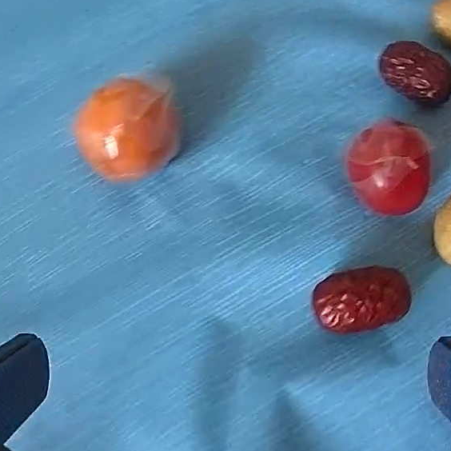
the red ball fruit at x=389, y=159 span across: 2.9 cm
estimated depth of the red ball fruit at x=389, y=159: 19.0 cm
